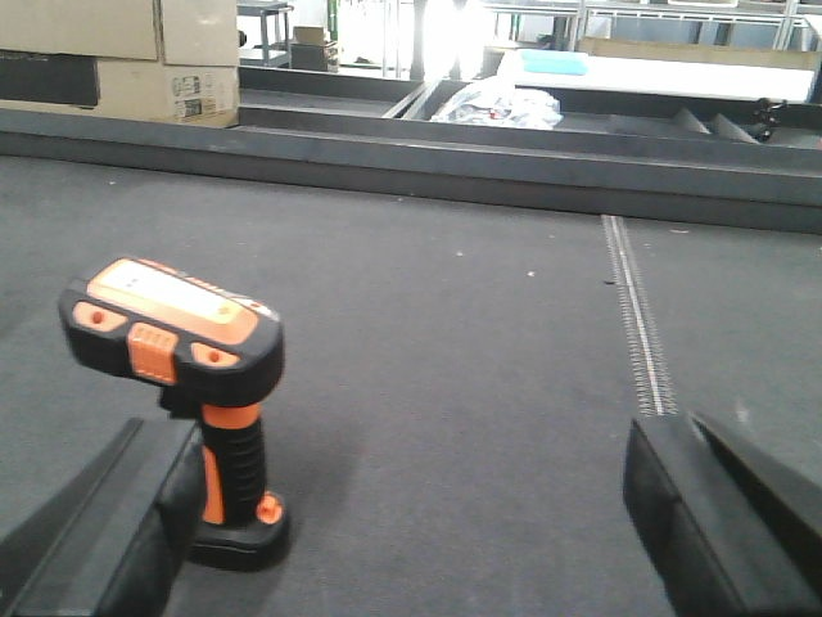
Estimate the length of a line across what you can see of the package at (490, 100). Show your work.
Physical size ≈ 27.5 cm
Edges: (451, 98), (559, 105)
Size in the image = √((559 - 451)² + (105 - 98)²) = 108 px
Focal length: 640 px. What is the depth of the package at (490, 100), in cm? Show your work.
Depth = focal length · physical size / size in the image = 640 · 27.5 / 108 = 163.0 cm
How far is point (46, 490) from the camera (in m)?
0.44
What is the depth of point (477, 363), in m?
0.58
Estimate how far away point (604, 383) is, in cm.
56.1
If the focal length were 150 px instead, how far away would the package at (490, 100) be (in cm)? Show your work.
Depth = focal length · physical size / size in the image = 150 · 27.5 / 108 = 38.2 cm
